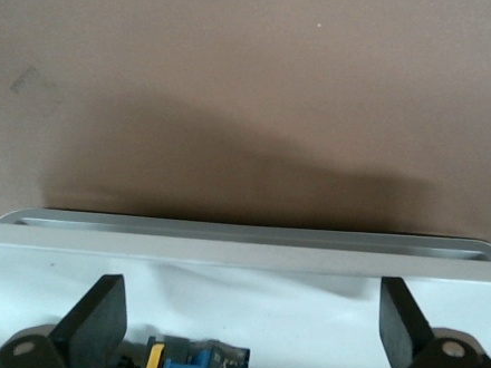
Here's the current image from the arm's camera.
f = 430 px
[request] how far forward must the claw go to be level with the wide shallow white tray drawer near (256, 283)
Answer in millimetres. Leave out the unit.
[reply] 19
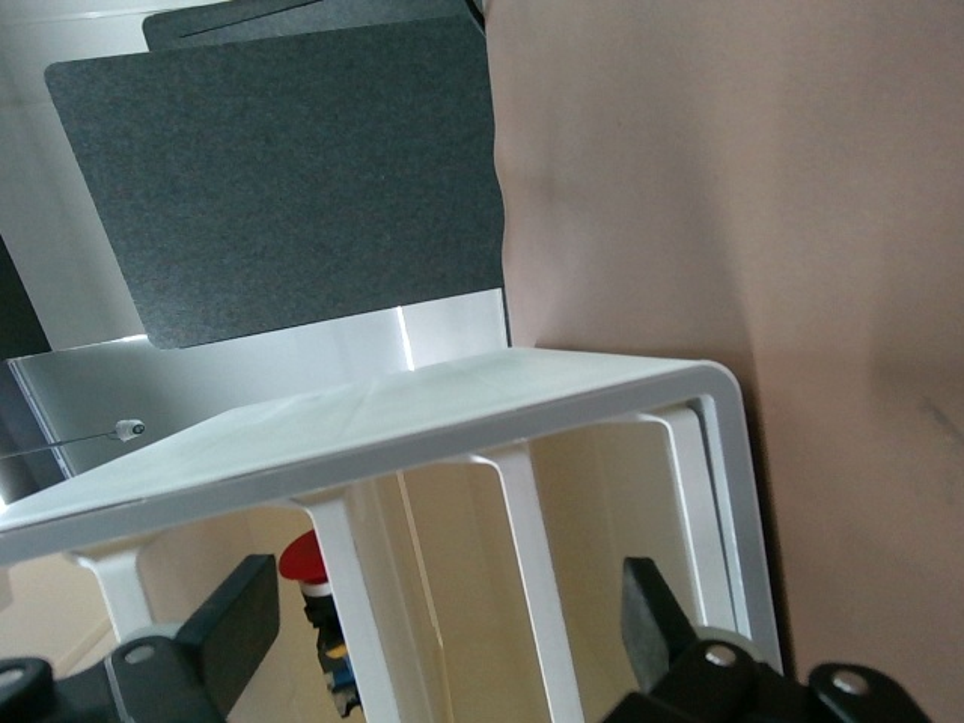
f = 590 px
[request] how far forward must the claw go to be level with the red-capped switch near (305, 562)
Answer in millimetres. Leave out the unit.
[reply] 76
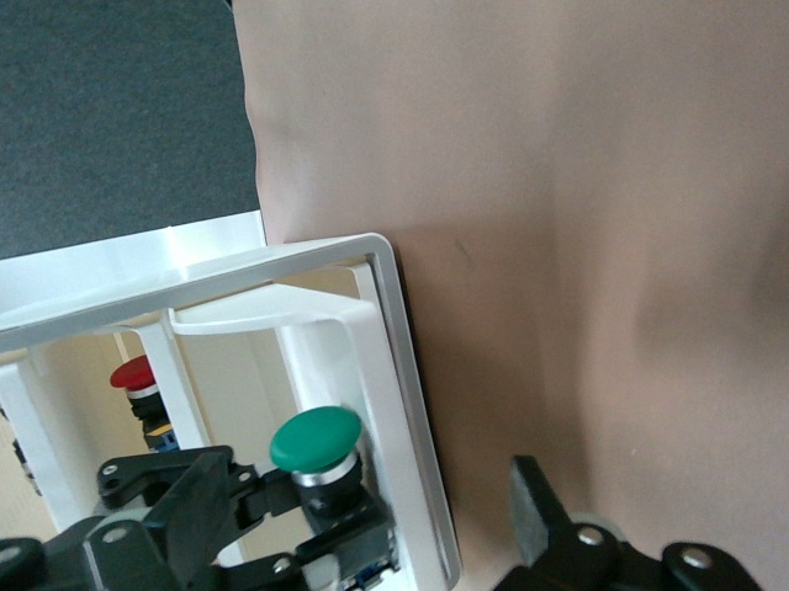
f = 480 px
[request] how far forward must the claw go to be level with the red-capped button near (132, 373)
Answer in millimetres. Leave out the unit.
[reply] 135
